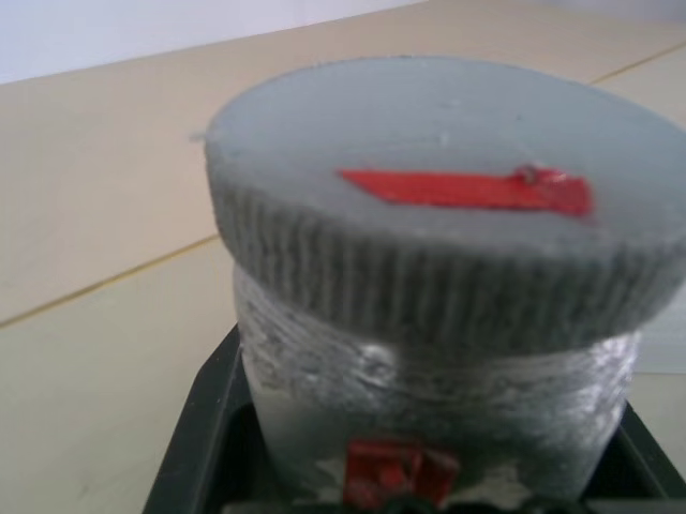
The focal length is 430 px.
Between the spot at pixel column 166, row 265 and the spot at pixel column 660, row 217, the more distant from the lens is the spot at pixel column 166, row 265.
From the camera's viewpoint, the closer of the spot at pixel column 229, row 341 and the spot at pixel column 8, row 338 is the spot at pixel column 229, row 341.
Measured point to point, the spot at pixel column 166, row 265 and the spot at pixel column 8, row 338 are 6.7 cm apart.
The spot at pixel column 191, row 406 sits 6.1 cm from the camera.
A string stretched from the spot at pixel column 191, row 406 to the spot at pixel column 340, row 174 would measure 4.0 cm.
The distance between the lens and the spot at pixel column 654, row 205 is 6.5 cm.
